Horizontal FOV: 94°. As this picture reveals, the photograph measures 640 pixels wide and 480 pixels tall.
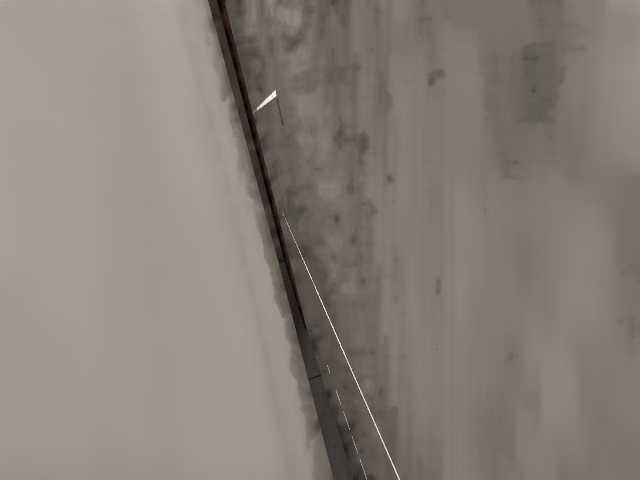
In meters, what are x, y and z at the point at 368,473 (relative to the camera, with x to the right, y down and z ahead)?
(0.122, 0.590, 0.752)

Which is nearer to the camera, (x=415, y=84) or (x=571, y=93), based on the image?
(x=571, y=93)

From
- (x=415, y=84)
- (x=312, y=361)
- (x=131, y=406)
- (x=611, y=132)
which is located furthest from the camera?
(x=312, y=361)

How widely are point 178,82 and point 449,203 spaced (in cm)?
13.1

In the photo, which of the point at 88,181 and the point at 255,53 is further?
the point at 255,53

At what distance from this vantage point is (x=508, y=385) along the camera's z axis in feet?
0.404

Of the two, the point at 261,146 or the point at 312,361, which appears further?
the point at 312,361

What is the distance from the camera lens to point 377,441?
486mm

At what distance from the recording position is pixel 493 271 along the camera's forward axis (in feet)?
0.375

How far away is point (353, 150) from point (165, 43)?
0.142 meters

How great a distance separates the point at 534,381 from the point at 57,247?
140mm

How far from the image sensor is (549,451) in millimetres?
110

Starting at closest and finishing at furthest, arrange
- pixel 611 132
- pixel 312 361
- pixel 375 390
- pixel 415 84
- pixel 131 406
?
pixel 131 406 → pixel 611 132 → pixel 415 84 → pixel 375 390 → pixel 312 361

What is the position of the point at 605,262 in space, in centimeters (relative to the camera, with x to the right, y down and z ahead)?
(7.1, 0.6, 7.4)

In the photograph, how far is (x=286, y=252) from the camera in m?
2.409

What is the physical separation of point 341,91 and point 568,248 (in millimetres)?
191

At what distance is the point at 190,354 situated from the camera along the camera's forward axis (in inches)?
2.45

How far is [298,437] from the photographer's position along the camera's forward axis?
0.820 feet

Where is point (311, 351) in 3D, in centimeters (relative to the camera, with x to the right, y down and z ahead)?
(-7.0, 92.4, 246.8)

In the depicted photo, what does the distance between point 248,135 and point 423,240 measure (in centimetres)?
352.2

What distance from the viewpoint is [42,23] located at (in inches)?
1.61

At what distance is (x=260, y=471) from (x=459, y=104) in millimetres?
142

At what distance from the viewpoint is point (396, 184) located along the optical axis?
0.176 meters
